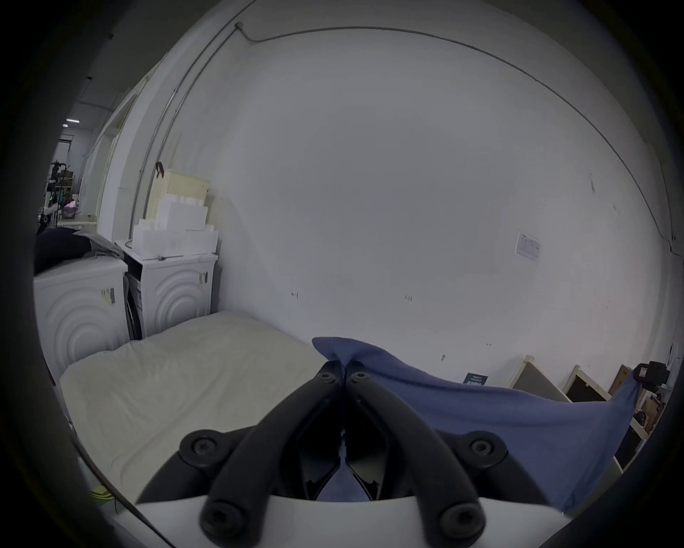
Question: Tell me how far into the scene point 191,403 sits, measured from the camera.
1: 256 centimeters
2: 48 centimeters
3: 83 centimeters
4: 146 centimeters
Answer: 2: 48 centimeters

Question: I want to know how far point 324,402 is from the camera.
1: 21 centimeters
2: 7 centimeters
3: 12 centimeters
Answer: 2: 7 centimeters

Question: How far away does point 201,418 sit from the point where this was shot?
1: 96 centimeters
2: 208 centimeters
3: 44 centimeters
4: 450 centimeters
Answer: 3: 44 centimeters

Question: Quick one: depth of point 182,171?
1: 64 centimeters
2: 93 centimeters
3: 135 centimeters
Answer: 3: 135 centimeters

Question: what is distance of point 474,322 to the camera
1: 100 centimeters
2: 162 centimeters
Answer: 1: 100 centimeters

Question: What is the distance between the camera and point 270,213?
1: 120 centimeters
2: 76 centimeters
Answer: 1: 120 centimeters

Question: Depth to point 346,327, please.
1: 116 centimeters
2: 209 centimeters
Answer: 1: 116 centimeters

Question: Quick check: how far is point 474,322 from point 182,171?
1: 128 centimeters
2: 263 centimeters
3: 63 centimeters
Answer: 2: 263 centimeters

